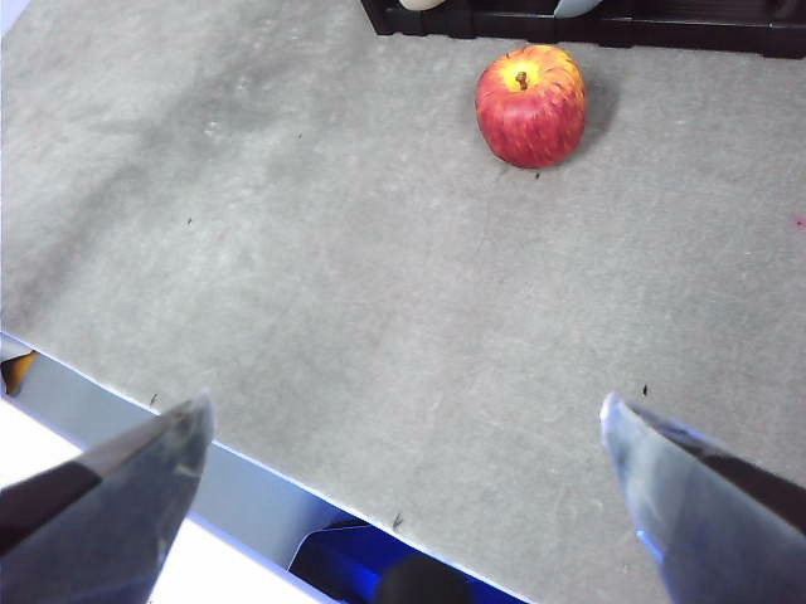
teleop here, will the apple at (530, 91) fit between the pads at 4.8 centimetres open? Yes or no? No
